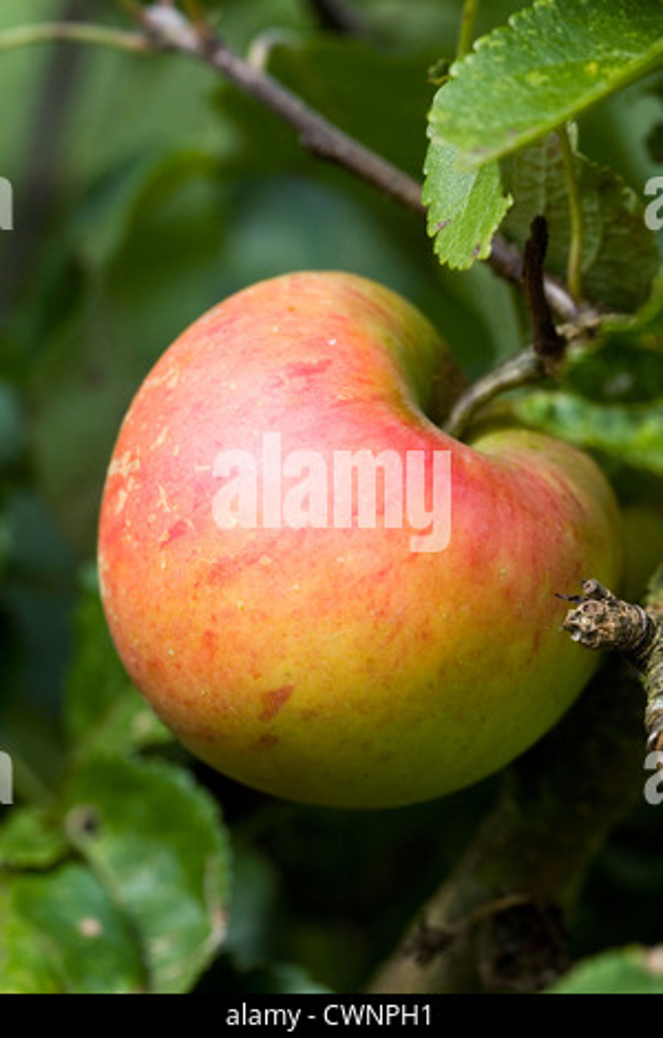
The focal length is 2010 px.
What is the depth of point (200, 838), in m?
0.340
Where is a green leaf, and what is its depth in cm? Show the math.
Location: (155, 862)
Edge pixels: (116, 760), (200, 972)
Size in pixels = sqrt((200 - 116)^2 + (972 - 760)^2) = 228 px
True size: about 3.9 cm
Distance = focal length * true size / size in pixels = 2010 * 3.9 / 228 = 34.4 cm
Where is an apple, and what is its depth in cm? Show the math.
Location: (343, 555)
Edge pixels: (184, 334), (498, 767)
Size in pixels = sqrt((498 - 184)^2 + (767 - 334)^2) = 535 px
True size: about 7.4 cm
Distance = focal length * true size / size in pixels = 2010 * 7.4 / 535 = 27.8 cm
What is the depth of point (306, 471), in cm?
27.5
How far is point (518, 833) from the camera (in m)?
0.322
